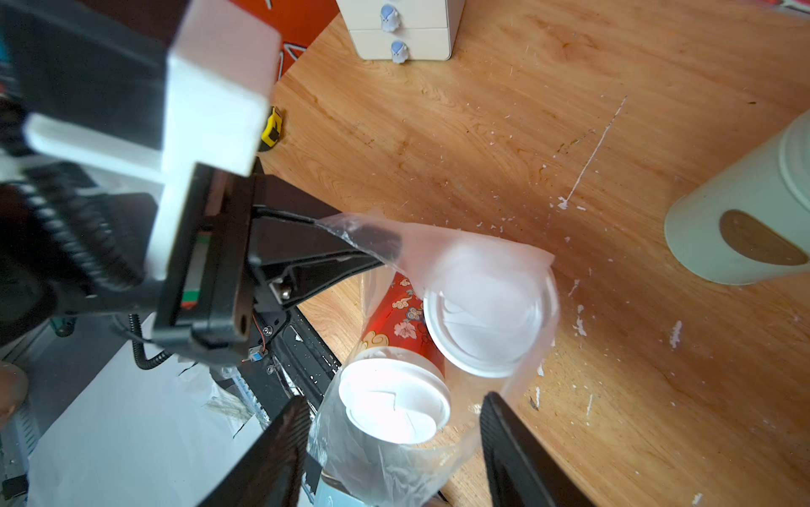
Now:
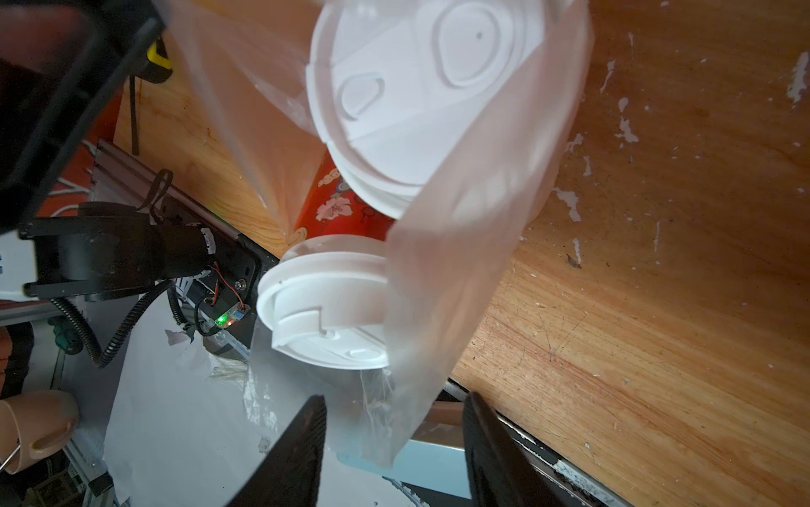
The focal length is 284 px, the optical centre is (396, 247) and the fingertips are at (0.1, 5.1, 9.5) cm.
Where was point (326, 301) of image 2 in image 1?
[404, 392]
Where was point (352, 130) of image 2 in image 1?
[446, 317]
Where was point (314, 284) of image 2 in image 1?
[399, 380]
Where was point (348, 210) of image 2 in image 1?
[414, 335]
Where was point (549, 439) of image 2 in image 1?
out of view
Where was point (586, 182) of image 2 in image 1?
[551, 350]
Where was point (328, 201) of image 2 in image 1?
[402, 323]
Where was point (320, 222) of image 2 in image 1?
[397, 336]
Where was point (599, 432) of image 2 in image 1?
out of view
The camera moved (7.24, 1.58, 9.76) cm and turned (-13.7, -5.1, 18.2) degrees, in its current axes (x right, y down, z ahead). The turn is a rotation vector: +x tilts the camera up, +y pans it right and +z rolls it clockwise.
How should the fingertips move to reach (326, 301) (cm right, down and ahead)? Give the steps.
Match in image 1: (404, 392)
Lens distortion: small
With the camera's turn undone = (404, 392) rotated by (13.7, 5.1, -18.2) degrees = (459, 304)
Shift in x = 459 − 326 = 133 px
Pixels from centre = 459 − 396 = 63 px
Depth = (focal length × move right − pixels from centre × move ahead) ÷ shift = (284 × 7.24 − 63 × 9.76) ÷ 133 = (2056.16 − 614.88) ÷ 133 = 1441.28 ÷ 133 = 10.8 cm
Right of the camera ≈ -2.7 cm
Down from the camera ≈ 1.9 cm
From the fingertips = (right, down, depth) − fingertips = (-2.7, 1.9, 10.8) − (0.1, 5.1, 9.5) = (-2.8, -3.2, 1.3) cm
Would closing now pinch that exact spot? no
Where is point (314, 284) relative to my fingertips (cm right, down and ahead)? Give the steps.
Match in image 1: (399, 380)
Lens distortion: small
With the camera's turn undone = (399, 380) rotated by (13.7, 5.1, -18.2) degrees = (451, 295)
Shift in x = 451 − 314 = 137 px
Pixels from centre = 451 − 396 = 55 px
Depth = (focal length × move right − pixels from centre × move ahead) ÷ shift = (284 × 7.24 − 55 × 9.76) ÷ 137 = (2056.16 − 536.8) ÷ 137 = 1519.36 ÷ 137 = 11.1 cm
Right of the camera = (x − centre x) × depth ÷ focal length = (314 − 396) × 11.1 ÷ 284 = -3.2 cm
Down from the camera = (y − centre y) × depth ÷ focal length = (284 − 247) × 11.1 ÷ 284 = 1.4 cm
From the fingertips = (right, down, depth) − fingertips = (-3.2, 1.4, 11.1) − (0.1, 5.1, 9.5) = (-3.3, -3.7, 1.6) cm
Would closing now pinch that exact spot? no
